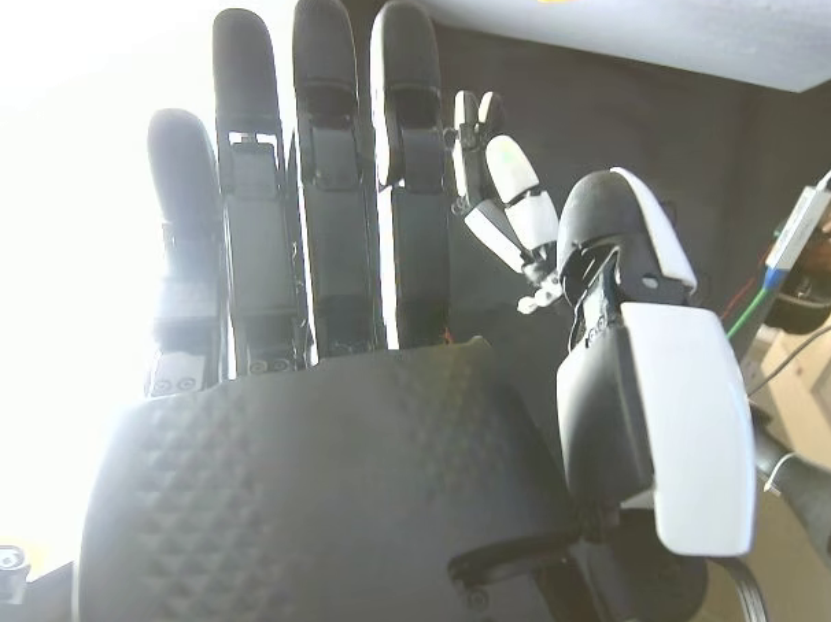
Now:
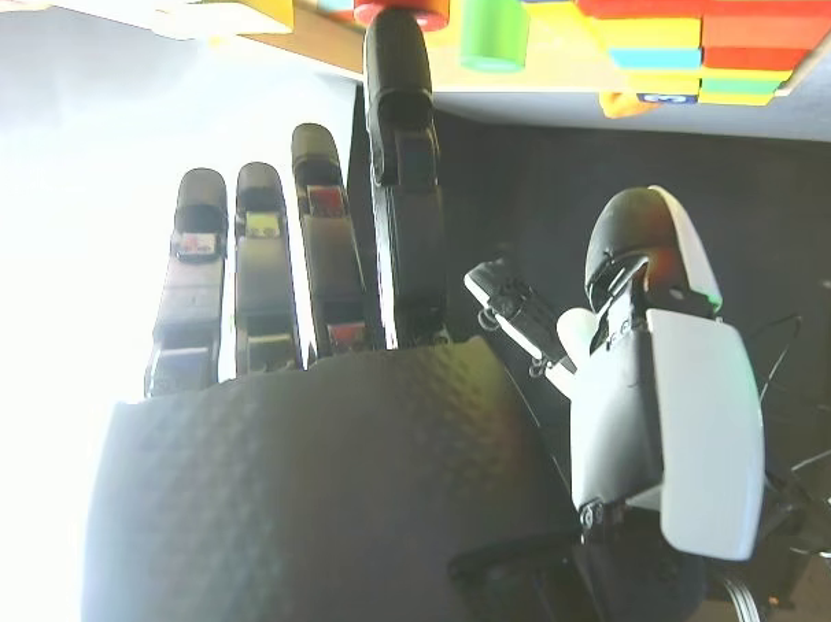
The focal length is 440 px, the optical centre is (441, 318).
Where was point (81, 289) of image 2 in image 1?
[62, 96]
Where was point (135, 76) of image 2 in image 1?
out of view
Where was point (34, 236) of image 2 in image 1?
[25, 32]
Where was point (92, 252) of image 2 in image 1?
[76, 62]
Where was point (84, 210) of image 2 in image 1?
[74, 19]
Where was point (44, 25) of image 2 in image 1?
out of view
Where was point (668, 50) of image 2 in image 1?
out of view
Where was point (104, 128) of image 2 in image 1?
out of view
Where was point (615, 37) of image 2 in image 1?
out of view
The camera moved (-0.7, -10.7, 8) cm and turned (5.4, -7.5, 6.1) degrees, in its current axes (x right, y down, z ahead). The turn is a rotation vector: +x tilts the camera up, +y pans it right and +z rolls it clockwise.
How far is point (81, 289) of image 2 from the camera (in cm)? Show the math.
In image 1: (62, 96)
Lens distortion: too large to triangulate
Estimated depth ≈ 36.0 cm
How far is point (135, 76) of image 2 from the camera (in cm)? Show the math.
In image 1: out of view, so can't triangulate
Estimated depth ≈ 32.8 cm
